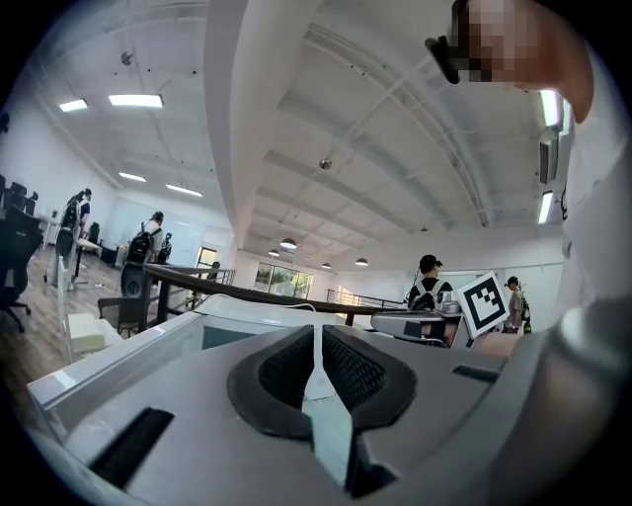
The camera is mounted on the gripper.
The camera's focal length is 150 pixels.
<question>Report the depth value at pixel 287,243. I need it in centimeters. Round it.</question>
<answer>around 449 centimeters</answer>
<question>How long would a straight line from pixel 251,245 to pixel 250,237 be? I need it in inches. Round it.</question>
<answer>around 15 inches</answer>
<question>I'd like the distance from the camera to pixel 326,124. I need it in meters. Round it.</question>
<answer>around 2.04 meters</answer>
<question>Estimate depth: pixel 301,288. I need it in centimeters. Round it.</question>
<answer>around 633 centimeters</answer>
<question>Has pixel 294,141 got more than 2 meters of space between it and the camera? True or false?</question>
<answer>true</answer>
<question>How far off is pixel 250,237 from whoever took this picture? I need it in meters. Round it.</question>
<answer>around 6.24 meters</answer>
